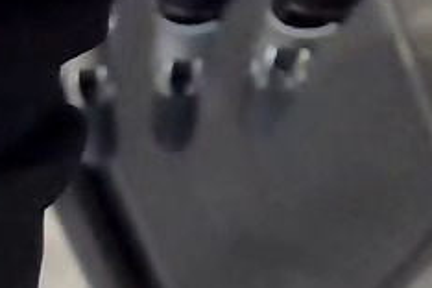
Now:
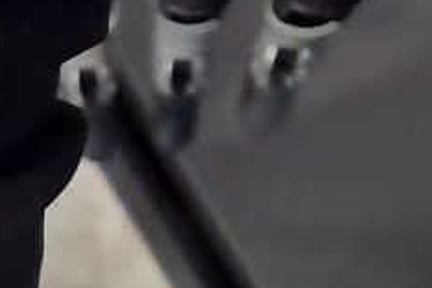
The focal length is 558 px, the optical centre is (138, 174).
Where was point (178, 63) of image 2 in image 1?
on the gripper
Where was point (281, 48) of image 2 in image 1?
on the gripper
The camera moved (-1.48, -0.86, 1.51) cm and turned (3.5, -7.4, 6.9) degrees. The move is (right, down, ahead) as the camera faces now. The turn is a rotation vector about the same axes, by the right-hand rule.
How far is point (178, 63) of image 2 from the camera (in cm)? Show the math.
In image 1: it moves with the camera, so can't triangulate
Estimated depth ~ 15.4 cm
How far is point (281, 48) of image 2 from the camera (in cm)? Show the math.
In image 1: it moves with the camera, so can't triangulate
Estimated depth ~ 14.3 cm
